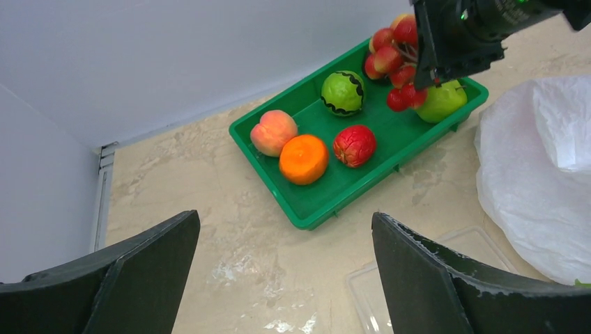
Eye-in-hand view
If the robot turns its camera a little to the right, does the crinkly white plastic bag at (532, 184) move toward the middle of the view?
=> yes
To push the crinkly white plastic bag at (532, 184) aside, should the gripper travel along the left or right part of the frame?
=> right
